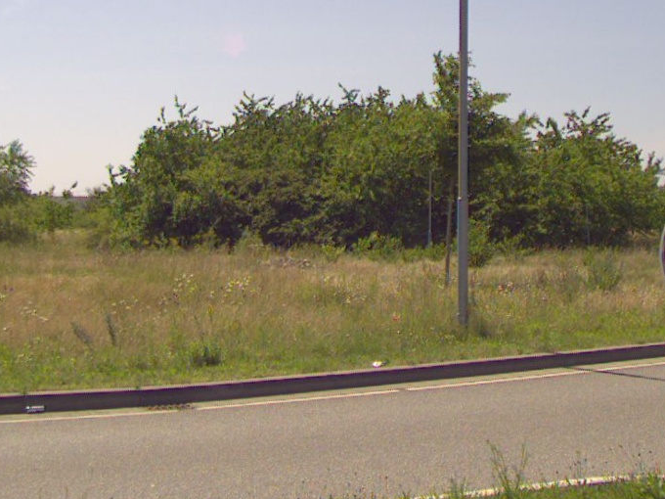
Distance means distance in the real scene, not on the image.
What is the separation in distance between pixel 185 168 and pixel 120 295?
32.7m

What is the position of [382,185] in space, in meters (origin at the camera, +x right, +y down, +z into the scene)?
(2.35, -2.97, 46.28)

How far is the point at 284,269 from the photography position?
15.5 metres

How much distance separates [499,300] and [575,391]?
14.1ft

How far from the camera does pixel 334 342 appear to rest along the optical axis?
1075 cm

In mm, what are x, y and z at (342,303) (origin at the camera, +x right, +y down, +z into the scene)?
(127, 711, 13370)

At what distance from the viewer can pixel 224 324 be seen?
11398 millimetres

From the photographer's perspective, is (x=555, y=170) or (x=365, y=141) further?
(x=365, y=141)

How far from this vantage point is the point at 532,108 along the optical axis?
49.6 metres

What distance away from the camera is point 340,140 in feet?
143

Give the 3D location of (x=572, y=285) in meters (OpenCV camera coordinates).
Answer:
(3.60, 0.51, 14.76)

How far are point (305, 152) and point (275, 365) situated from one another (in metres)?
42.2

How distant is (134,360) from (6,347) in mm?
1334

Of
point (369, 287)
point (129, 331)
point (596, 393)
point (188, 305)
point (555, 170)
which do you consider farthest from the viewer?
point (555, 170)

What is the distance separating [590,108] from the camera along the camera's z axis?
2054 inches

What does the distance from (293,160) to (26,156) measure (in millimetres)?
32097

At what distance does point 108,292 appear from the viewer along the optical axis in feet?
41.3

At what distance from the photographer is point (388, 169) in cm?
4673

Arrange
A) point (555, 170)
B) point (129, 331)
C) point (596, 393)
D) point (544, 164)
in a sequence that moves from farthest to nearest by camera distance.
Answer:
point (544, 164) → point (555, 170) → point (129, 331) → point (596, 393)

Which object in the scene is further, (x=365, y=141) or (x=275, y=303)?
(x=365, y=141)

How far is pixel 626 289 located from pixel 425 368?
6541mm

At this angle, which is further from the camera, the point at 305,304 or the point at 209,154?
the point at 209,154

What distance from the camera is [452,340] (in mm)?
10885
